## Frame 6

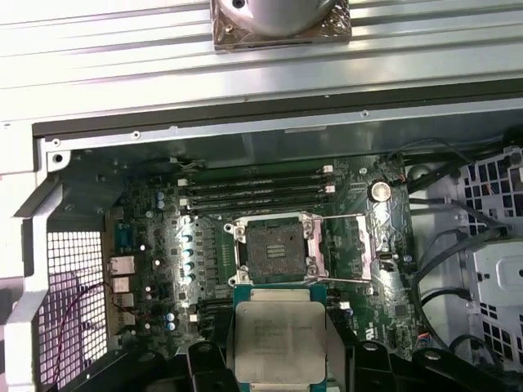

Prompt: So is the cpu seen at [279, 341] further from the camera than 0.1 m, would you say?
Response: yes

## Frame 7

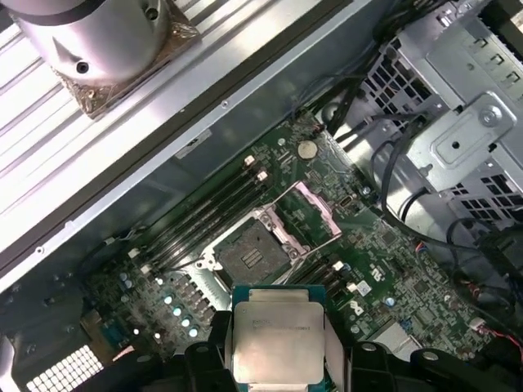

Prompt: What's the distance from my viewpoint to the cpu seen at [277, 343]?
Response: 0.152 m

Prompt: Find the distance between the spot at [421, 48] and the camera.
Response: 0.262 m

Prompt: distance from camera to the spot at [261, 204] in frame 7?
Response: 0.335 m

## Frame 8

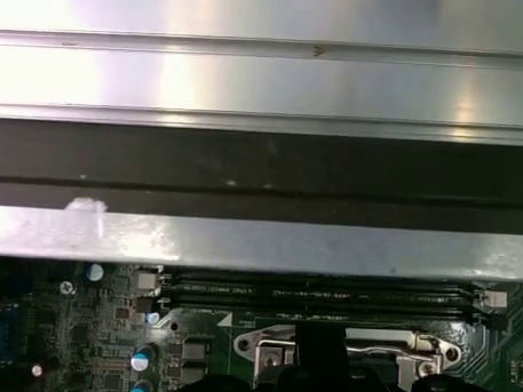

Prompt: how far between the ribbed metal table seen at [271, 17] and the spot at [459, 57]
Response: 0.104 m

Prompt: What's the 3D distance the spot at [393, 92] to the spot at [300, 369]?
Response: 0.167 m

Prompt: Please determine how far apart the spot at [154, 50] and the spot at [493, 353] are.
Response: 0.225 m

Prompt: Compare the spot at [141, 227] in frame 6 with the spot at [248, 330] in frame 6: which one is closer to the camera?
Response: the spot at [248, 330] in frame 6

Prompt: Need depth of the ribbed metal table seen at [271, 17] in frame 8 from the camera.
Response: 0.238 m

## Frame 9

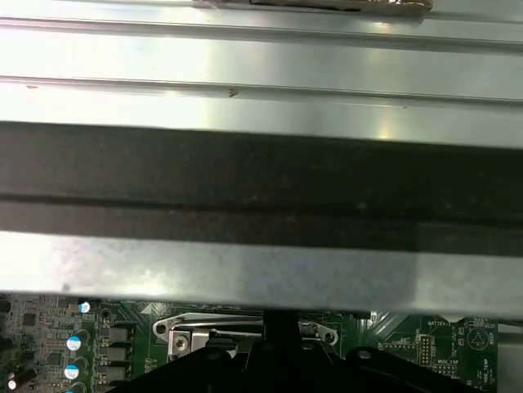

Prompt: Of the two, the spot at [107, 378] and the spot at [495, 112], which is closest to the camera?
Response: the spot at [107, 378]

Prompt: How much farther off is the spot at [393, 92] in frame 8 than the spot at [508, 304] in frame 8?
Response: 0.034 m

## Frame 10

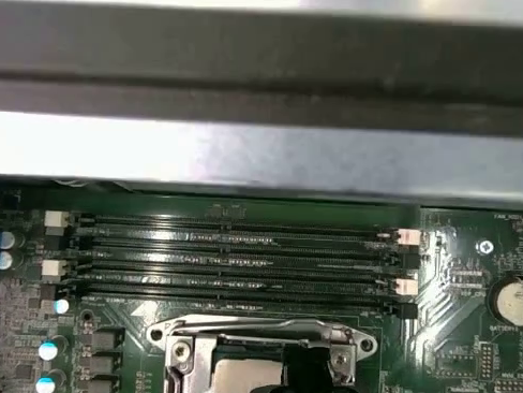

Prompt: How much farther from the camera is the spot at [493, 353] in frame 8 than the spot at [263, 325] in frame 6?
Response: 0.050 m

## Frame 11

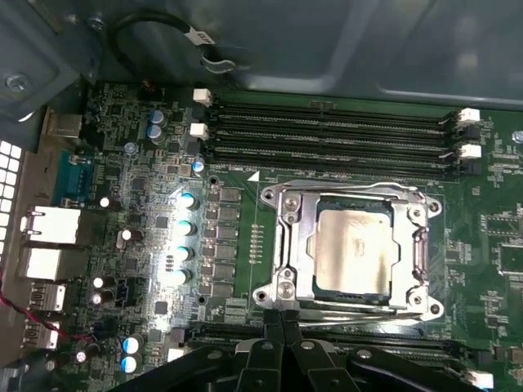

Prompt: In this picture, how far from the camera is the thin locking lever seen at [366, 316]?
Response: 0.172 m

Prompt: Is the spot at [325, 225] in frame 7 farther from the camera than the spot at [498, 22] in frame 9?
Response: yes

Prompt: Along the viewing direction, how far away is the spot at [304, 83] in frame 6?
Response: 0.376 m

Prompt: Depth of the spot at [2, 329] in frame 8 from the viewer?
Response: 0.210 m

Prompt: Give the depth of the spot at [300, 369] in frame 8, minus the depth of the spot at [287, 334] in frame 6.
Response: -0.035 m

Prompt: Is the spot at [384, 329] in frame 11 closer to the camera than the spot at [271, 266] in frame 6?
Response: yes

